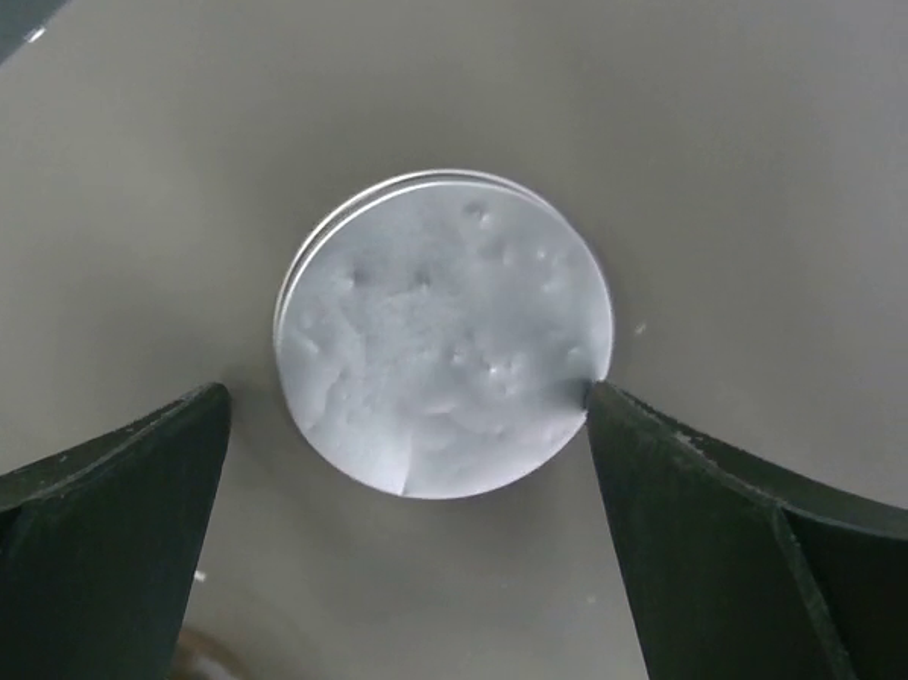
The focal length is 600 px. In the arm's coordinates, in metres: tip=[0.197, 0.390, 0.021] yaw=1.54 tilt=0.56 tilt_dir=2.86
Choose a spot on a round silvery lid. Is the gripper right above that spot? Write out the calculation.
Round silvery lid: at (444, 324)
Where the gripper would land: (405, 395)
Gap right in the image ~ 0.010 m
Gap up in the image ~ 0.019 m
Image right, in the arm's axes = (cos(yaw), sin(yaw)) = (cos(1.54), sin(1.54)) = (0.031, 1.000)
Image up, in the arm's axes = (-sin(yaw), cos(yaw)) = (-1.000, 0.031)
Move = gap right * image right + gap up * image up = 0.010 * (0.031, 1.000) + 0.019 * (-1.000, 0.031) = (-0.019, 0.011) m
New position = tip + move = (0.197, 0.390) + (-0.019, 0.011) = (0.178, 0.401) m
Length of the move = sqrt((-0.019)**2 + 0.011**2) = 0.022 m
Lined up (within 0.02 m)? 0.022 >= 0.02, so no
